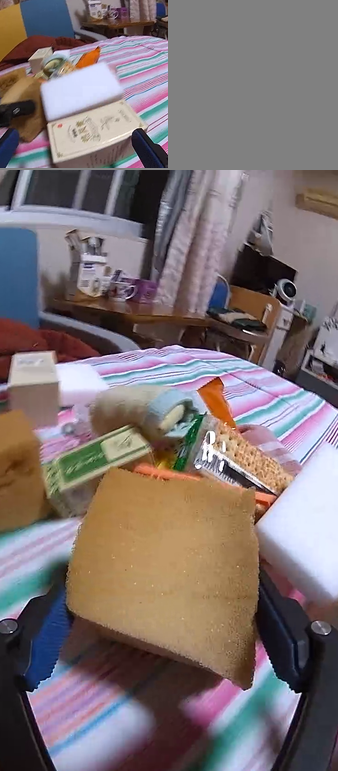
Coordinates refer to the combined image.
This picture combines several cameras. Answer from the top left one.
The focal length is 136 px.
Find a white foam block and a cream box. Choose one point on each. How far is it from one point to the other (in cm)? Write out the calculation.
White foam block: pixel (80, 86), depth: about 16.6 cm
Cream box: pixel (93, 132), depth: about 12.6 cm
Offset across the image: about 4.7 cm
Depth offset = 16.6 - 12.6 = 4.0 cm
Distance = sqrt(offset across the image^2 + depth offset^2) = sqrt(4.7^2 + 4.0^2) = 6.2 cm
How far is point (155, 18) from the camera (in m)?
1.267
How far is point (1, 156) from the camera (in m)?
0.075
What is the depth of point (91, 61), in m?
0.287
